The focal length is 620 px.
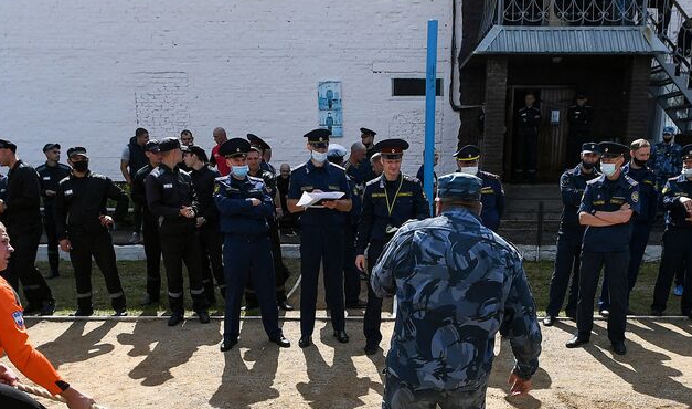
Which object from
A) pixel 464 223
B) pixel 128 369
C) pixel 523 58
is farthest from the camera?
pixel 523 58

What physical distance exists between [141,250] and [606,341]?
870 centimetres

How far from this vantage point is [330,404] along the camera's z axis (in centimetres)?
522

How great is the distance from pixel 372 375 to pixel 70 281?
20.8 feet

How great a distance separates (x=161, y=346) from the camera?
690 cm

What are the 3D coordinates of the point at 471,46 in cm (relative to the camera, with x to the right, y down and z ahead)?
(272, -323, 1341)

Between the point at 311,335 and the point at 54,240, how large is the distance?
16.0 ft

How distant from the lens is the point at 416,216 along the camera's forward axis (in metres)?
6.50

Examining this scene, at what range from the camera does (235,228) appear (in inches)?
263

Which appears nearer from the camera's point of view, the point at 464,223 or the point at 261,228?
the point at 464,223

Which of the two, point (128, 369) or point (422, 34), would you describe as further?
point (422, 34)

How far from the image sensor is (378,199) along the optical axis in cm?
650

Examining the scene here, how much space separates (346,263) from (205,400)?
8.22 ft

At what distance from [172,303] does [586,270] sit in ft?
16.1

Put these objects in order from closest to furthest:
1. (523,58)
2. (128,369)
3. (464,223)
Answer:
(464,223), (128,369), (523,58)

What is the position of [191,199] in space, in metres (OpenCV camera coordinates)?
(-1.81, 0.00, 7.64)

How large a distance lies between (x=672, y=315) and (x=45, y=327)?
7833 millimetres

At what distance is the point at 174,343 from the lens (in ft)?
23.0

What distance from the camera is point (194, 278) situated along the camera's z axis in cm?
765

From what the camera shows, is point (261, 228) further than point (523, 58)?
No

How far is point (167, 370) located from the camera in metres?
6.15

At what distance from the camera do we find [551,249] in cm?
1112

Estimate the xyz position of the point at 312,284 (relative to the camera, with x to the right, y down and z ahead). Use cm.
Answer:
(-34, 92, 677)
